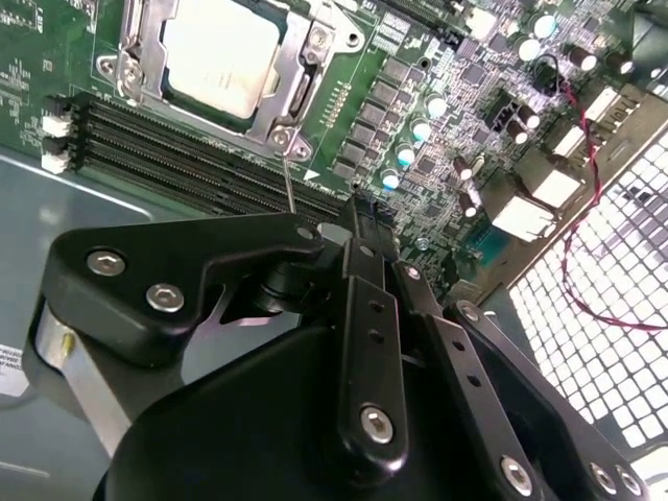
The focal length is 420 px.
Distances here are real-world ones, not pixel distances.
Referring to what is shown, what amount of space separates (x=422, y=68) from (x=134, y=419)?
170 mm

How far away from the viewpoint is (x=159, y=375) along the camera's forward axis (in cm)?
6.9

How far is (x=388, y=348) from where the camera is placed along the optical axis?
8.0 centimetres

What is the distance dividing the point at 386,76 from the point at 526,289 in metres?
0.12

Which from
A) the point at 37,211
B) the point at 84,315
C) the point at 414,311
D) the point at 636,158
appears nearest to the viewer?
the point at 84,315

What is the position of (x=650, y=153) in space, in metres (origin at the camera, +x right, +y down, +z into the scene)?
(0.121, -0.036, 0.155)

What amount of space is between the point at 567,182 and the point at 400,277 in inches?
4.16

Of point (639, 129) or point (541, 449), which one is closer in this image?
point (541, 449)

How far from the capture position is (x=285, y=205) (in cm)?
22.2

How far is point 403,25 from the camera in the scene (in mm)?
168

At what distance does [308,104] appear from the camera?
18.6 centimetres

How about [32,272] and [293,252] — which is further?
[32,272]

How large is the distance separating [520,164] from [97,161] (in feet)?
0.68

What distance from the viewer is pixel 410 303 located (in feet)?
0.35

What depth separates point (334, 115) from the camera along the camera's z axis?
7.53 inches

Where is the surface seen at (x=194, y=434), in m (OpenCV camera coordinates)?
(-0.019, 0.025, 0.056)

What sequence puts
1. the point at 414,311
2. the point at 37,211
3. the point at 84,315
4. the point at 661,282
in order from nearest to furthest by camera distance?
1. the point at 84,315
2. the point at 414,311
3. the point at 661,282
4. the point at 37,211

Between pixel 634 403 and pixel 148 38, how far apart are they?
0.726 feet

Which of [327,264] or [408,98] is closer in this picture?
[327,264]

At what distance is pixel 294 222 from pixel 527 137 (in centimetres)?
13.5

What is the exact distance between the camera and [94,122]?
7.64 inches

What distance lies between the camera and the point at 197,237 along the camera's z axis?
90 mm

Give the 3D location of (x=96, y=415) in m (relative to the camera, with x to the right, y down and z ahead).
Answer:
(-0.038, 0.027, 0.067)
